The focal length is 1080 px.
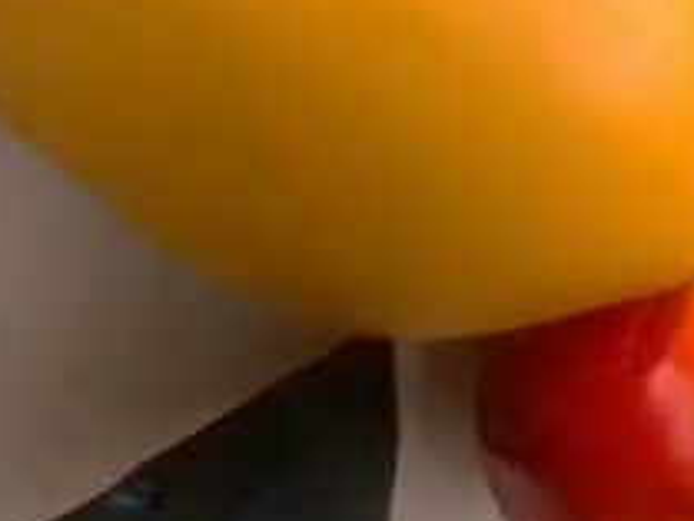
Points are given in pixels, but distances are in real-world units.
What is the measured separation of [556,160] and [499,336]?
0.03 m

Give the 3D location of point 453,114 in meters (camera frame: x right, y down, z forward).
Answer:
(0.007, -0.009, 0.070)

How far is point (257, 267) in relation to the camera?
0.08 metres

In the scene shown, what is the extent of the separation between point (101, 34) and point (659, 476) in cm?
5.5

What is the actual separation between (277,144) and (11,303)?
0.06 m

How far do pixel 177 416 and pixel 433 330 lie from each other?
1.69 inches

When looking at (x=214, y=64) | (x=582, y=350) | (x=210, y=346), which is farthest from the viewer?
(x=210, y=346)

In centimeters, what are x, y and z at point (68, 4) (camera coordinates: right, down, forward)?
(-1.7, -1.6, 7.2)

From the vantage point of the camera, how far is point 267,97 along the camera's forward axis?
0.231 feet

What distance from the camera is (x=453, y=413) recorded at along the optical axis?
0.12 meters

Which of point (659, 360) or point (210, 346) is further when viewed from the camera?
point (210, 346)

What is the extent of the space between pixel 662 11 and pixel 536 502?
47mm

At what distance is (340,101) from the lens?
0.07 m

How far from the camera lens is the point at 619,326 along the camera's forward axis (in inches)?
3.56

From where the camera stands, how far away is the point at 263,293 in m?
0.09

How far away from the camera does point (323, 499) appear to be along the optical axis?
0.09m

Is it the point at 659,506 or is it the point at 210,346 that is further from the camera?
the point at 210,346

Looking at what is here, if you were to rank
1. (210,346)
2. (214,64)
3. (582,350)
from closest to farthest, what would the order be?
(214,64), (582,350), (210,346)

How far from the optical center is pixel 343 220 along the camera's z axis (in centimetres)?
7.5

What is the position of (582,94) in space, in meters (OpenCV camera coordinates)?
(0.016, -0.011, 0.072)

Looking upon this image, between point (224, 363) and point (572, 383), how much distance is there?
4.2 cm

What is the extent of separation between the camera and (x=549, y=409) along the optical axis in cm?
9.4
